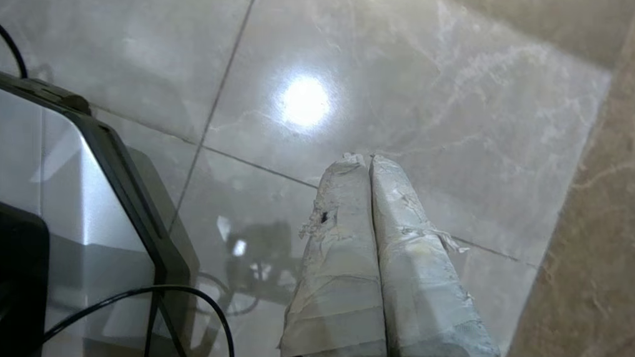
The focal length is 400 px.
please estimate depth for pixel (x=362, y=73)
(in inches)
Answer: 23.7
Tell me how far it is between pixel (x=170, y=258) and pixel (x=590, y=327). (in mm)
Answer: 547
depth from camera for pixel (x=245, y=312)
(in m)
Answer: 0.614
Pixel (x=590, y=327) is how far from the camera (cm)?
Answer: 52.1
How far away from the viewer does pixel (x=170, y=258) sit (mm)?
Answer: 418
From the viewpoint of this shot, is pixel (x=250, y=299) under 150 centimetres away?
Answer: Yep.
